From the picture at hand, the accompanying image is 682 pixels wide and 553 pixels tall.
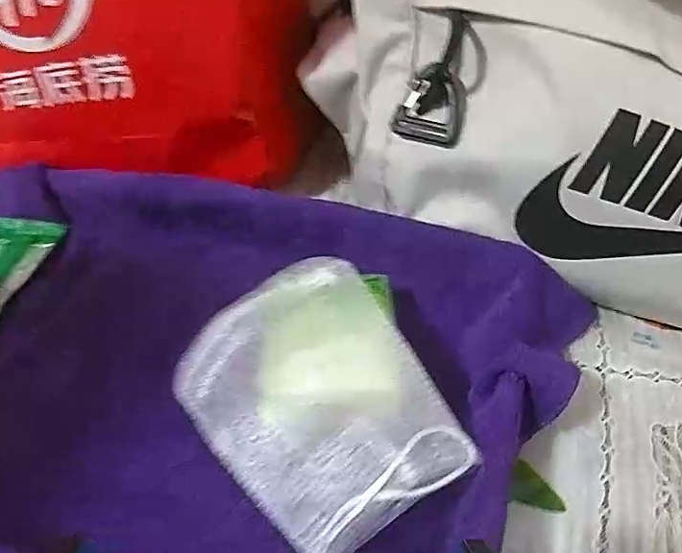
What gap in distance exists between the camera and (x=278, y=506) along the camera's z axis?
0.20 m

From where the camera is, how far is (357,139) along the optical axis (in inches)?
12.35

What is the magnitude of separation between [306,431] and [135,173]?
19.2 centimetres

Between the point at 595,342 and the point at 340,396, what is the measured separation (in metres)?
0.14

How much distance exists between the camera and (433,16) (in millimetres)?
256

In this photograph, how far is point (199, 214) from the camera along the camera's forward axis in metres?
0.31

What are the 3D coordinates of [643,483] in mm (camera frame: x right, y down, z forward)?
(129, 79, 214)

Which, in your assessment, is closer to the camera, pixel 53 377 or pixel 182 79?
pixel 53 377

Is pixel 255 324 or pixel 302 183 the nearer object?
pixel 255 324

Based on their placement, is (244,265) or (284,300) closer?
(284,300)

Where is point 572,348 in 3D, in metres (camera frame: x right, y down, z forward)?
(0.109, 0.030, 0.261)

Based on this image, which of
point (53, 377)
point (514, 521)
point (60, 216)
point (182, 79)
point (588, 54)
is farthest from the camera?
point (60, 216)

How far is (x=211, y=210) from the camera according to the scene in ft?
0.99

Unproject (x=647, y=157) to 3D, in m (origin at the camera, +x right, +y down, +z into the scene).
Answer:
(0.133, -0.057, 0.230)

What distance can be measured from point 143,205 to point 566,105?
8.73 inches

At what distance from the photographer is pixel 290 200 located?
29.0 centimetres

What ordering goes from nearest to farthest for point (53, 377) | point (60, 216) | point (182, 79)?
point (53, 377)
point (182, 79)
point (60, 216)

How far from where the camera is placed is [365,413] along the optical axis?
0.20m

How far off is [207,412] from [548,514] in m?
0.14

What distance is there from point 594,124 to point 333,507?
18.9 centimetres

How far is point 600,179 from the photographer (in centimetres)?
23.9

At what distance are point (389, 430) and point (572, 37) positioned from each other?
183 mm

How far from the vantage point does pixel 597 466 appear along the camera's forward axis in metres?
0.22
